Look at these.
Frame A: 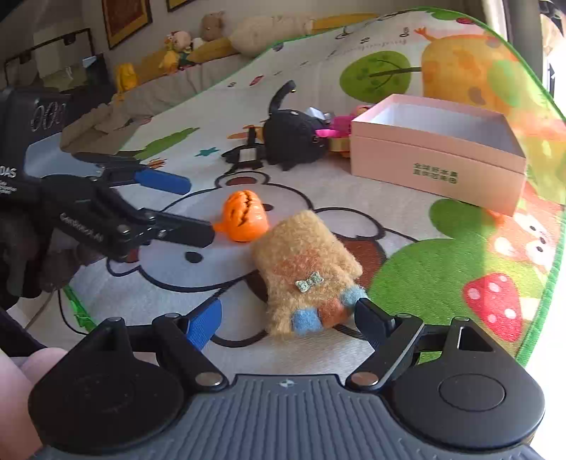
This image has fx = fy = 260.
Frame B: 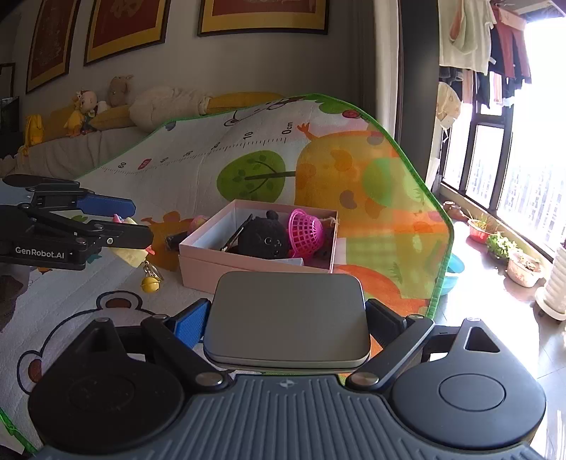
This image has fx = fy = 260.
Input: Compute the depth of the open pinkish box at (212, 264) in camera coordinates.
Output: Roughly 12.7 inches.
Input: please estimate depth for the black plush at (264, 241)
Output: Roughly 14.8 inches.
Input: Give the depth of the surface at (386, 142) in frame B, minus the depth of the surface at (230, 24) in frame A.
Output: -25.7 inches.
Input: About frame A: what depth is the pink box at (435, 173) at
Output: Roughly 9.4 inches.
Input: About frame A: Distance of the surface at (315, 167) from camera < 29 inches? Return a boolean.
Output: True
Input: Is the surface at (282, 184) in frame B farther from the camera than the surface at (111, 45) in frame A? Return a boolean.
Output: False
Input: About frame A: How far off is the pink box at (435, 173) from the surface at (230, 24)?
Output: Roughly 62.4 inches.
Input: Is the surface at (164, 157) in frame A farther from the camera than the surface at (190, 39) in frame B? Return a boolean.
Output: False
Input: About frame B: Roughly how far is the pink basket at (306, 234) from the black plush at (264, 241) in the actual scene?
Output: Roughly 2.5 inches.
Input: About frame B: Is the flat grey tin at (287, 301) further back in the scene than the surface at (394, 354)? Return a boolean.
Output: True
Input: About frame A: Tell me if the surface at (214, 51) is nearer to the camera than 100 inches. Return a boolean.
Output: True
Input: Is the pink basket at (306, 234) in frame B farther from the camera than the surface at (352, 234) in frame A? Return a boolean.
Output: True
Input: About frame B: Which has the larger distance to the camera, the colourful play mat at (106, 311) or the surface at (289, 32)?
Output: The surface at (289, 32).
